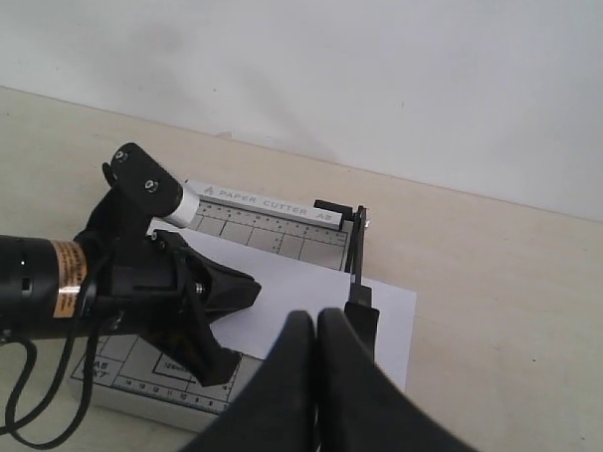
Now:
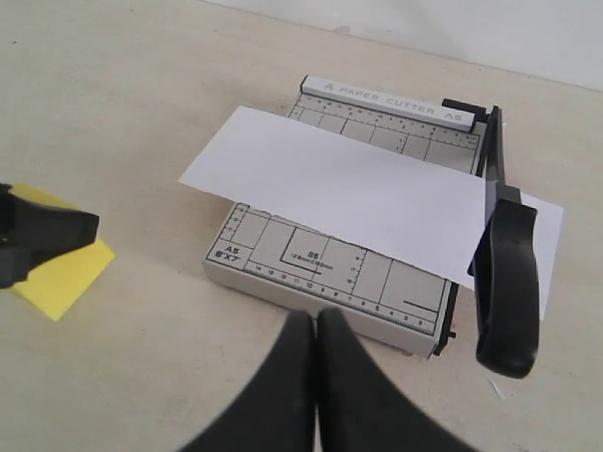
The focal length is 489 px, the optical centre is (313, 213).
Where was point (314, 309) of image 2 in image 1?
[189, 421]
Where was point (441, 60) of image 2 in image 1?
[315, 163]
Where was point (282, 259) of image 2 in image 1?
[154, 370]
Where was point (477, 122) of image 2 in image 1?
[345, 221]
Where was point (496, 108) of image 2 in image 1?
[361, 207]
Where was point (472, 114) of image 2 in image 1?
[340, 214]
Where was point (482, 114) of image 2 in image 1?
[349, 213]
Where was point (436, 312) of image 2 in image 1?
hidden
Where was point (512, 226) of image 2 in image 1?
[359, 326]
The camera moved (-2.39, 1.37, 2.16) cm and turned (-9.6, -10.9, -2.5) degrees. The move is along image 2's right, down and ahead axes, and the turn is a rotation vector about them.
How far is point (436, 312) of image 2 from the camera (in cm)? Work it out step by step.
Match in image 1: hidden, so can't triangulate
Estimated depth ~ 33.8 cm
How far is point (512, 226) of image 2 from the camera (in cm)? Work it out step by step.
Match in image 1: (359, 326)
Lens distortion: small
With the camera's turn undone = (359, 326) rotated by (9.6, 10.9, 2.5) degrees = (450, 248)
Shift in x = 450 - 512 = -62 px
Pixels from centre = 450 - 313 = 137 px
Depth = (focal length * move right - pixels from centre * move ahead) / shift = (489 * (-2.39) - 137 * 2.16) / (-62) = (-1168.71 - 295.92) / (-62) = -1464.63 / (-62) = 23.6 cm
